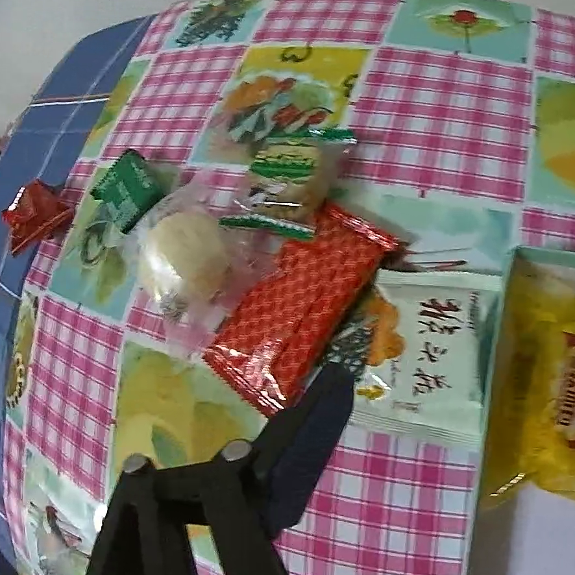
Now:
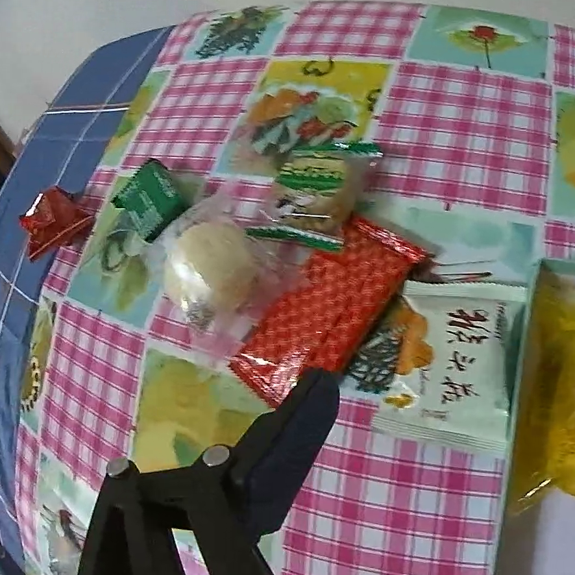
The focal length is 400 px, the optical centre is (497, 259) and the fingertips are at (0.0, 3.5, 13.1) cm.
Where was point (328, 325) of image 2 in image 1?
[299, 315]
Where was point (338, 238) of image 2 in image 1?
[309, 226]
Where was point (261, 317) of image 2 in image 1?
[234, 307]
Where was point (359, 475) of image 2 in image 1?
[332, 468]
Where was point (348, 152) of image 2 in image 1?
[322, 139]
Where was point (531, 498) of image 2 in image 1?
[504, 493]
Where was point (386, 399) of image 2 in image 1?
[358, 391]
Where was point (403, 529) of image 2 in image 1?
[377, 523]
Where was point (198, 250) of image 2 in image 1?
[172, 240]
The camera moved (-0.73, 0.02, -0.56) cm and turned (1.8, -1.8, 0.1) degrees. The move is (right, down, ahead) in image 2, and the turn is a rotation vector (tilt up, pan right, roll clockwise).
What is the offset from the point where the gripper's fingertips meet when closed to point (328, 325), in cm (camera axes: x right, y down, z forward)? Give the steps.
Match in image 1: (299, 315)
Lens distortion: too large to triangulate
Depth by eye ~ 19.9 cm
Right of the camera ~ -9.1 cm
Down from the camera ~ 3.5 cm
Offset = (right, down, depth) - fingertips = (-9.1, 3.5, 19.9) - (0.0, 3.5, 13.1) = (-9.1, 0.0, 6.8) cm
Between the fingers? no
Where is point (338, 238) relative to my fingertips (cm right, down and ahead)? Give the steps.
Match in image 1: (309, 226)
Lens distortion: too large to triangulate
Depth by eye ~ 20.7 cm
Right of the camera ~ -8.7 cm
Down from the camera ~ -1.2 cm
Offset = (right, down, depth) - fingertips = (-8.7, -1.2, 20.7) - (0.0, 3.5, 13.1) = (-8.7, -4.7, 7.6) cm
Between the fingers? no
